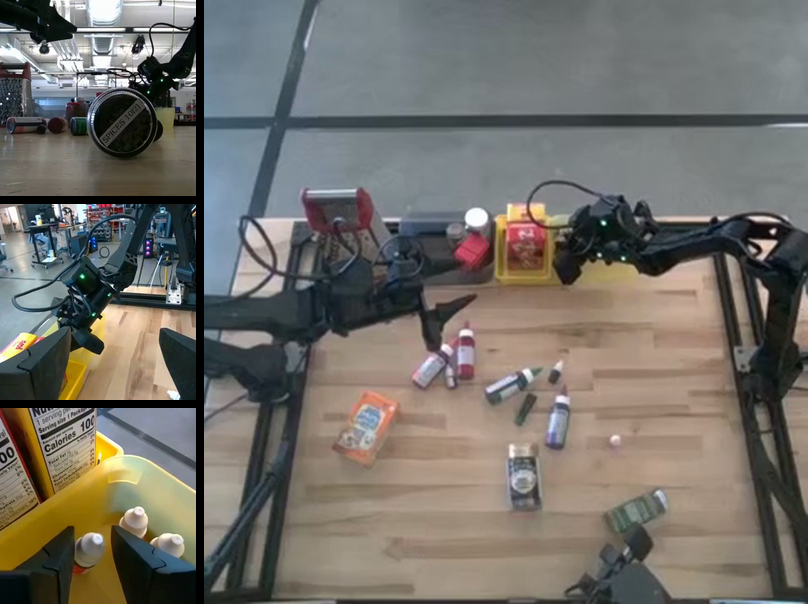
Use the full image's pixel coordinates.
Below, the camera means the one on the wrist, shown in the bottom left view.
Query: I need the distance between the fingertips and the orange label located at 79,569. Give it in mm. Reply in plain English.
Result: Estimated at 27 millimeters.
Query: Would you say the end effector should go up or down, in its camera view, to point directly at the pale yellow-green tray located at 161,484? Reply in plain English.
Result: Should be up.
Query: I need to center on the pale yellow-green tray located at 161,484. Shift left or right? Reply in plain English.
Result: It's right for the pale yellow-green tray located at 161,484.
